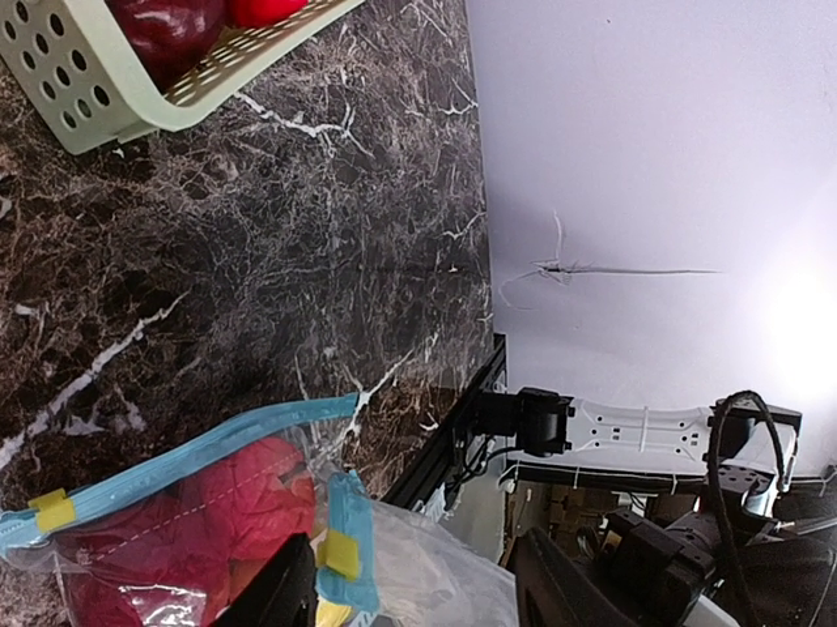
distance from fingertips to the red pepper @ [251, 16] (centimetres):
19.9
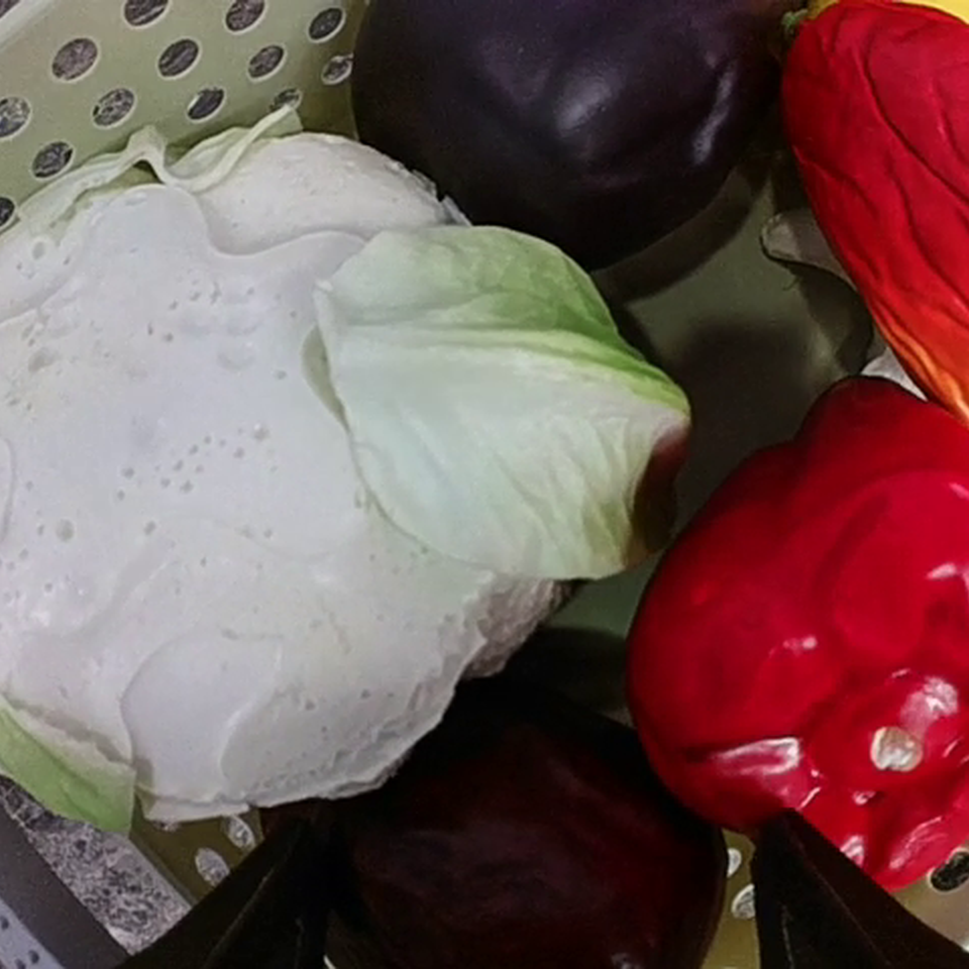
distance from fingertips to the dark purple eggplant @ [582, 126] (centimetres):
10.7
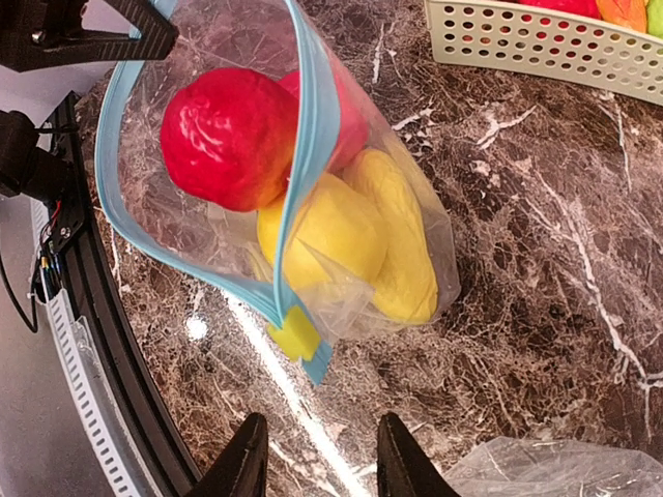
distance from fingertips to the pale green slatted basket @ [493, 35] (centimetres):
28.8
